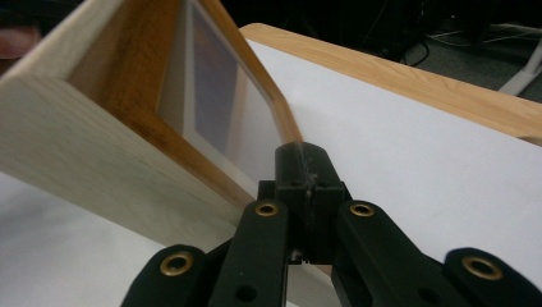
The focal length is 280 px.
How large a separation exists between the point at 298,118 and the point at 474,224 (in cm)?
19.6

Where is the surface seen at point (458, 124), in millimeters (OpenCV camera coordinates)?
(194, -29, 286)

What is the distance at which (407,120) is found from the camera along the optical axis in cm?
30.1

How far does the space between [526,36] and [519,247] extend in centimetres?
189.6

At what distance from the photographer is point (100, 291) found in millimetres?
213

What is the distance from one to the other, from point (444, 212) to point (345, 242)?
0.19m

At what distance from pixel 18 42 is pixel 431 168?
30.5 centimetres

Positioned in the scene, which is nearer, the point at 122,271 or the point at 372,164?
the point at 122,271

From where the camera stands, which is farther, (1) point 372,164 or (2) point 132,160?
(1) point 372,164

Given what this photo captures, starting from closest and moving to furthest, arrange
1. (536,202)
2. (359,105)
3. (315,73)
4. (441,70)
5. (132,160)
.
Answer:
(132,160)
(536,202)
(359,105)
(315,73)
(441,70)

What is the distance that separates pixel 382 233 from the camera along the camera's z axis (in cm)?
6.3

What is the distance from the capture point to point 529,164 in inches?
9.41

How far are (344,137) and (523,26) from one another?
194.5 centimetres

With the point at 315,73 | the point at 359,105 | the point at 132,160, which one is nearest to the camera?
the point at 132,160

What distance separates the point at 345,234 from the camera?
0.07m

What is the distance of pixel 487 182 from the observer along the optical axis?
232mm

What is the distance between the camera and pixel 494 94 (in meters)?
0.34

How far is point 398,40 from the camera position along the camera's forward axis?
145.2cm

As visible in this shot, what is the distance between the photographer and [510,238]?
0.20 metres

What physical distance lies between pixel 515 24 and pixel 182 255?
2.19 meters

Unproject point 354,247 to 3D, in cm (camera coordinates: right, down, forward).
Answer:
(1.9, 2.2, 6.3)

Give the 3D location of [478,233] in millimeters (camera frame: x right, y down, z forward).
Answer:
(153, 59, 203)

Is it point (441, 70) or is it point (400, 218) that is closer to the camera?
point (400, 218)
